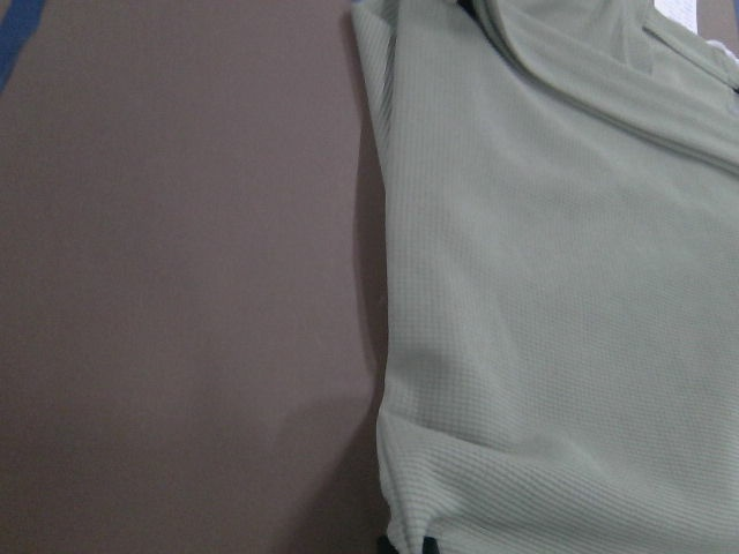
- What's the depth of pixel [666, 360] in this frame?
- approx. 24.9 centimeters
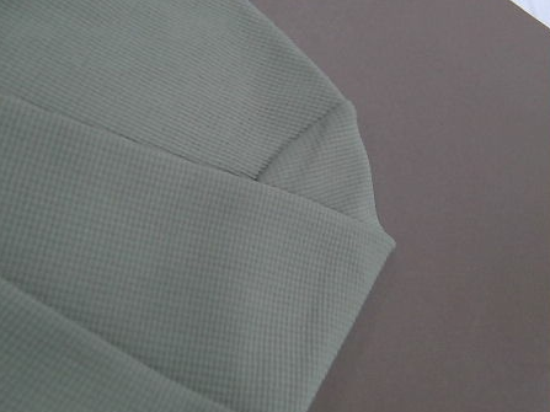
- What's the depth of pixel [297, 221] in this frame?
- approx. 23.6 centimeters
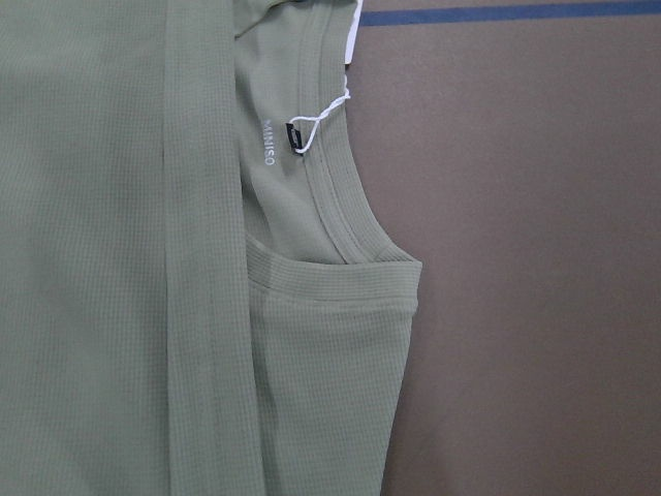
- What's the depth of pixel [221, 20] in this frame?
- approx. 27.8 centimeters
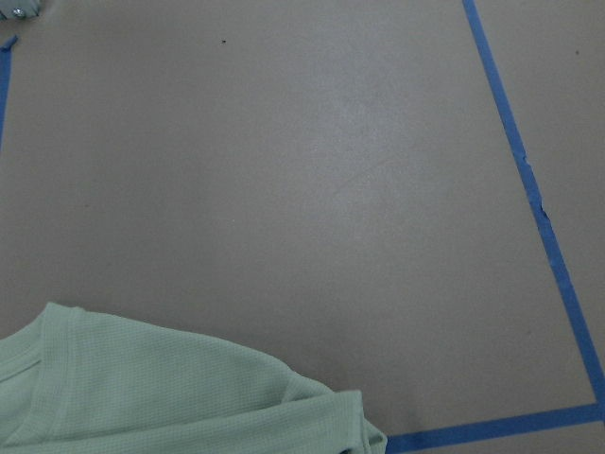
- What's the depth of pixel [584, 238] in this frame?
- approx. 30.9 centimeters
